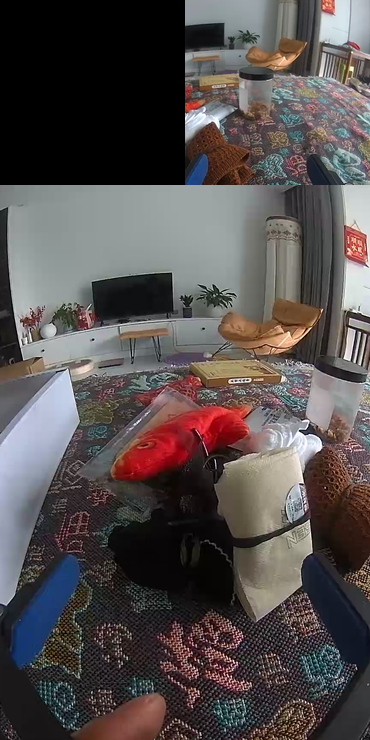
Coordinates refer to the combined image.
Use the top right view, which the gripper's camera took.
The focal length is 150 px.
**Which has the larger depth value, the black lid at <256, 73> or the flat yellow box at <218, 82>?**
The more distant is the flat yellow box.

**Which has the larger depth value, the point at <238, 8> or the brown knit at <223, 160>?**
The more distant is the point at <238, 8>.

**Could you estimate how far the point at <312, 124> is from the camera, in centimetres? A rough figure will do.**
I'd say 38 cm.

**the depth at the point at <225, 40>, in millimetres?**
Somewhere near 2791 mm.

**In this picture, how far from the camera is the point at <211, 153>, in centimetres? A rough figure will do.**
About 19 cm.

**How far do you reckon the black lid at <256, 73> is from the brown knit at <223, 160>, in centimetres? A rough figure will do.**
Roughly 21 cm.

